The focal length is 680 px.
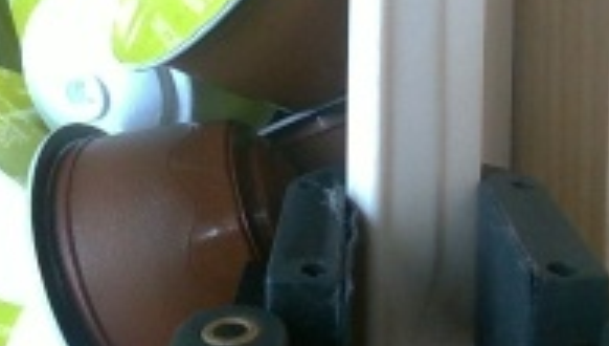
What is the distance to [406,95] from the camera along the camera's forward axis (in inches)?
3.42

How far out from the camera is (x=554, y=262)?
7.2 centimetres

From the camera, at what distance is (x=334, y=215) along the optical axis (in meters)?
0.09

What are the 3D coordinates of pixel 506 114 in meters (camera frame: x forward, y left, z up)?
(0.143, -0.043, 0.012)

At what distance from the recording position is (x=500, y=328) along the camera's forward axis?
8.0cm

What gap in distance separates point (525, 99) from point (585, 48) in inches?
0.62

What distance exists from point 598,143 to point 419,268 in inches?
2.25

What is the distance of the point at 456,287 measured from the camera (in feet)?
0.29

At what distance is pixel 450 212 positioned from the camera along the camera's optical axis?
8.9cm

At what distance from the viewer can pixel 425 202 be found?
88mm

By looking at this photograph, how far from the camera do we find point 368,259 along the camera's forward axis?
87 mm

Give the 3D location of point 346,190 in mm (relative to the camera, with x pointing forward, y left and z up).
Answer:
(93, -6, -2)
